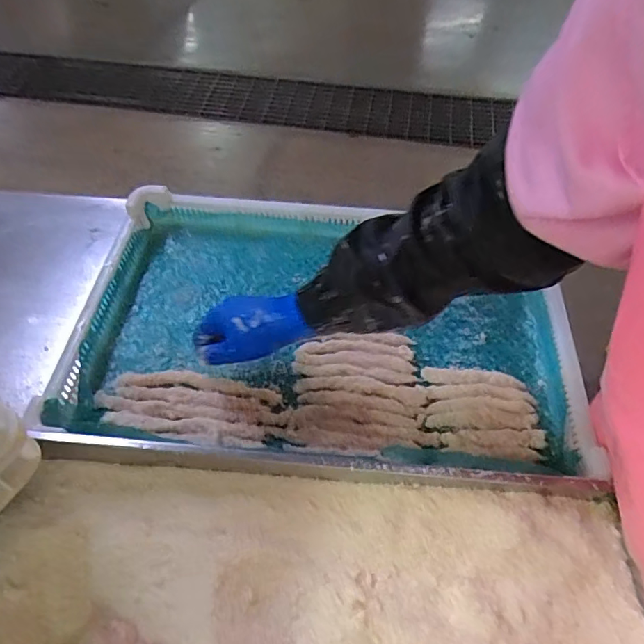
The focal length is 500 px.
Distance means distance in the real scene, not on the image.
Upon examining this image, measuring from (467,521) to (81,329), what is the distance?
0.481 meters

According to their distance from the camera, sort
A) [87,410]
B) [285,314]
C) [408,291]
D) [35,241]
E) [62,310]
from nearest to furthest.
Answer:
1. [408,291]
2. [285,314]
3. [87,410]
4. [62,310]
5. [35,241]

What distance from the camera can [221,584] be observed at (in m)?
0.462

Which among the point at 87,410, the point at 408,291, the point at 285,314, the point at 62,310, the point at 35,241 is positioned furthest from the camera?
the point at 35,241

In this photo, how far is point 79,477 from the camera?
0.514m

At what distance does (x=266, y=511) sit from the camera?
0.487m

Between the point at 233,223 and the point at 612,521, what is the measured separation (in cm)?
58.8

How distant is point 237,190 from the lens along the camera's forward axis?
2687 mm

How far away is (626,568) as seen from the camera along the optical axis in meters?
0.449

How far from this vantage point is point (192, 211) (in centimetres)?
74.9

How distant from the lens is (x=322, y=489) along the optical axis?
499 millimetres

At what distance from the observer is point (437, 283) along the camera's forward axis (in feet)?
1.459

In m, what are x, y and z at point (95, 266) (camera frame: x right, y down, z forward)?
(-0.329, -0.080, 0.732)

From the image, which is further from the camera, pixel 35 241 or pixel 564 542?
pixel 35 241

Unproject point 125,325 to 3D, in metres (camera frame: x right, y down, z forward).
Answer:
(-0.254, 0.004, 0.650)

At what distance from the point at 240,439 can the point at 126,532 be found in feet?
0.460

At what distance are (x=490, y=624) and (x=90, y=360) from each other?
50.2 centimetres

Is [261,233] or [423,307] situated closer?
[423,307]

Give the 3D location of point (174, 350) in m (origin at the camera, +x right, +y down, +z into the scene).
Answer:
(-0.183, 0.036, 0.628)

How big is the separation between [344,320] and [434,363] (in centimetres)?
18.5

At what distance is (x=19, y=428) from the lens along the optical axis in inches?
17.34

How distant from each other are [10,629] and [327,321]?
1.285ft

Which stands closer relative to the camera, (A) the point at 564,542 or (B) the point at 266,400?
(A) the point at 564,542
